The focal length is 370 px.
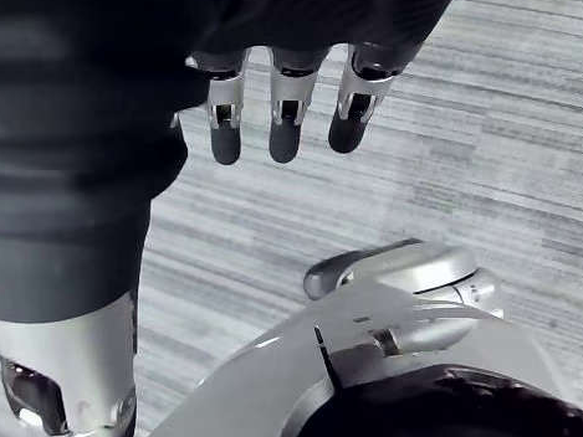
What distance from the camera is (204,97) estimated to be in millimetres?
64

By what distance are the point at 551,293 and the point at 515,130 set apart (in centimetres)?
22.8

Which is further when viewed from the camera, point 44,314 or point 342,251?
point 342,251

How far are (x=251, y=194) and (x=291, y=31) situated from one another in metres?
0.528

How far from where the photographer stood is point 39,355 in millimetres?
62

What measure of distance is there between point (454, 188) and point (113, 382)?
1.858ft

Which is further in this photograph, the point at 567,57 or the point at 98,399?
the point at 567,57

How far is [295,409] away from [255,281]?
50.5 centimetres

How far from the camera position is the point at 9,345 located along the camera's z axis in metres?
0.060

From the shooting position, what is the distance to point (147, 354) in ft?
2.013

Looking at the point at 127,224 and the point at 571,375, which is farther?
the point at 571,375

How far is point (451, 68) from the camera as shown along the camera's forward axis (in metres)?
0.572

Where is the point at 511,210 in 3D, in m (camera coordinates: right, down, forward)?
(0.299, -0.009, 0.560)

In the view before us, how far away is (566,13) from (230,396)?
0.665m

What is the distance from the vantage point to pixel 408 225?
0.576m

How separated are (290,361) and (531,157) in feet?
1.813

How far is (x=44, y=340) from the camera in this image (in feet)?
0.197

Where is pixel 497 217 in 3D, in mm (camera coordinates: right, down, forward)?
(283, 1, 563)

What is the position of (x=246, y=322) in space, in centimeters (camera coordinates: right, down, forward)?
(-7.2, 16.9, 59.6)

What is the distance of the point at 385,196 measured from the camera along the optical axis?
22.83 inches

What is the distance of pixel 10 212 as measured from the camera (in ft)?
0.153
